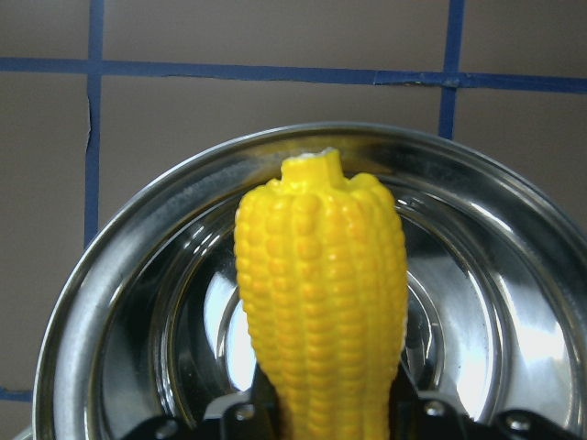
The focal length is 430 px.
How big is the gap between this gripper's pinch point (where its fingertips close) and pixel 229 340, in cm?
10.8

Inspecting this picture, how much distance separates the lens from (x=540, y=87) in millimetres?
278

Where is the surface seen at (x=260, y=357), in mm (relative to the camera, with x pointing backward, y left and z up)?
(-137, 11, -44)

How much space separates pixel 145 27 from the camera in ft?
0.946

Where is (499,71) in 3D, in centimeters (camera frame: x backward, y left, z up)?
(-27.9, -13.4, 9.8)

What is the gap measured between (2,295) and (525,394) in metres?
0.338

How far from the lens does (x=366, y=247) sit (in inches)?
4.87

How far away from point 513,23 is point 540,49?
0.025m

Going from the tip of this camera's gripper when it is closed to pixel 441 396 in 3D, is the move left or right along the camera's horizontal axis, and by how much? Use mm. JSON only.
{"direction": "right", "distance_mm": 30}

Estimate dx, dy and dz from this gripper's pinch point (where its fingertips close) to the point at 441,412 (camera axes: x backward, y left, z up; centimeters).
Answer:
(4.5, -2.8, 0.6)

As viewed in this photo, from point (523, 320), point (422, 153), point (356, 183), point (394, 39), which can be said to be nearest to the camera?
point (356, 183)

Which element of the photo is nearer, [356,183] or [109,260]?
[356,183]

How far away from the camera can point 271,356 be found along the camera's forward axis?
133mm

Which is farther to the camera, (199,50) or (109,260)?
(199,50)

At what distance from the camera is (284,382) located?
0.436 ft

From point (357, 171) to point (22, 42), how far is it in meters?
0.269

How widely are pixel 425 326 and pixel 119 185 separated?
22.1 centimetres

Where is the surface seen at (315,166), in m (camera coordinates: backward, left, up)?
(-0.128, -0.006, 0.017)

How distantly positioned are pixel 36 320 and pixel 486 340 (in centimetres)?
29.9

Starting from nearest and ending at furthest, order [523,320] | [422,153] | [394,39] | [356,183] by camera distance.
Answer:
[356,183] → [422,153] → [523,320] → [394,39]

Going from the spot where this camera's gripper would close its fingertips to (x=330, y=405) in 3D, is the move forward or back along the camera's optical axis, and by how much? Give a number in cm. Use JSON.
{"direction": "back", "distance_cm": 2.9}

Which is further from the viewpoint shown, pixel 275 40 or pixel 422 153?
pixel 275 40

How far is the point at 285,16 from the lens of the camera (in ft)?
0.930

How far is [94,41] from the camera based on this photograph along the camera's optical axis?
29.1 centimetres

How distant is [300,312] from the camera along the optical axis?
0.408 ft

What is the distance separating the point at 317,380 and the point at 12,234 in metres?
0.273

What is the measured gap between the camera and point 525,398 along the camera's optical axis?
203mm
